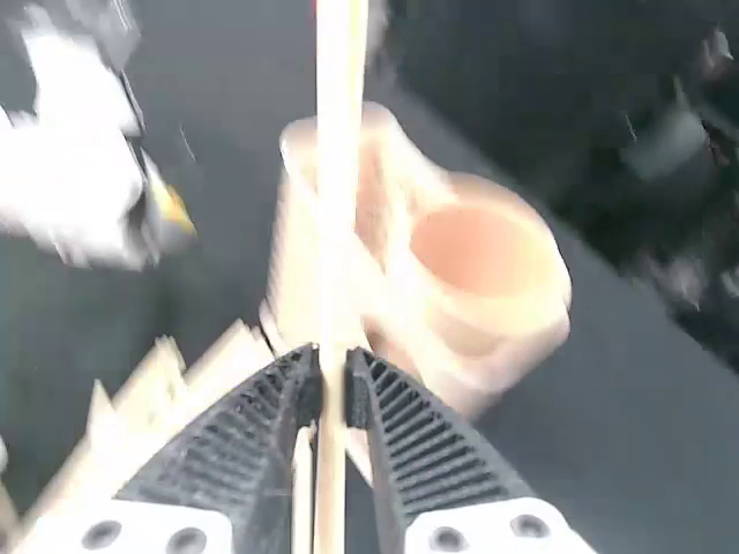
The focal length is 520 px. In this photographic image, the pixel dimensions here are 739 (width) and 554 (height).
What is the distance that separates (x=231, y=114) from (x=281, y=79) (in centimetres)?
7.8

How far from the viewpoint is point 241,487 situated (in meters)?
0.084

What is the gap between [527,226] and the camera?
273 mm

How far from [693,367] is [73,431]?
19.11 inches

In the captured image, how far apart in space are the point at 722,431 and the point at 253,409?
1.529 feet

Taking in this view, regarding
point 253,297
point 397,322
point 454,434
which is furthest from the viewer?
point 253,297

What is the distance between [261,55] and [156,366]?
0.354 m

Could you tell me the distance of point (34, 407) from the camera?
31.4 cm

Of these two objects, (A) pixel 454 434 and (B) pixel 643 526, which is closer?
(A) pixel 454 434

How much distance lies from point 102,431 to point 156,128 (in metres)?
0.266

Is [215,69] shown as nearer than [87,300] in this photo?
No

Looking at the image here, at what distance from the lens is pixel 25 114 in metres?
0.441

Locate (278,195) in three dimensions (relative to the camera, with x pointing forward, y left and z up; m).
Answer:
(0.449, 0.072, 0.064)

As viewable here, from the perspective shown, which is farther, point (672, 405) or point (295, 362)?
point (672, 405)

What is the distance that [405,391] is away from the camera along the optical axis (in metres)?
0.110

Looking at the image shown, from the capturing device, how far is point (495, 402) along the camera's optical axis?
39.3cm

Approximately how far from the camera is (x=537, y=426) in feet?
1.278

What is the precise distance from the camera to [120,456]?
0.312 m

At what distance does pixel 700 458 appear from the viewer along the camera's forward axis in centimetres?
40.9

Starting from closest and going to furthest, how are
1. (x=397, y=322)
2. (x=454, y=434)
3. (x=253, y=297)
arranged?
1. (x=454, y=434)
2. (x=397, y=322)
3. (x=253, y=297)

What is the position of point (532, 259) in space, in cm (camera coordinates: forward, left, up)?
(27.2, -8.8, 0.6)

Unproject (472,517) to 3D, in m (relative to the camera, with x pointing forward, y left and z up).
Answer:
(0.078, -0.016, -0.037)

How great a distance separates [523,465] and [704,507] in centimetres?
14.6
